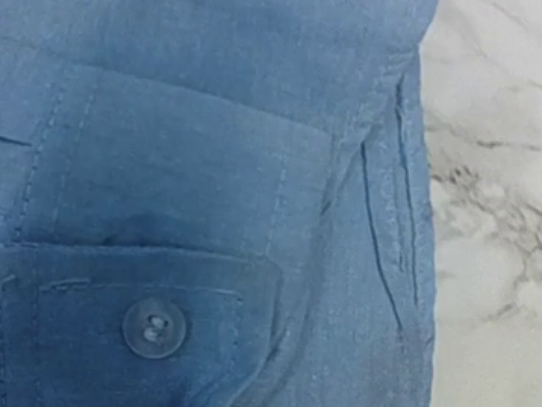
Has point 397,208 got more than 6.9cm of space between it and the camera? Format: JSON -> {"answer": true}
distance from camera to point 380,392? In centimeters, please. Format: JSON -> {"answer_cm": 11.2}
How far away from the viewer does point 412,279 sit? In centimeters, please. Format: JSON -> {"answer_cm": 11.9}
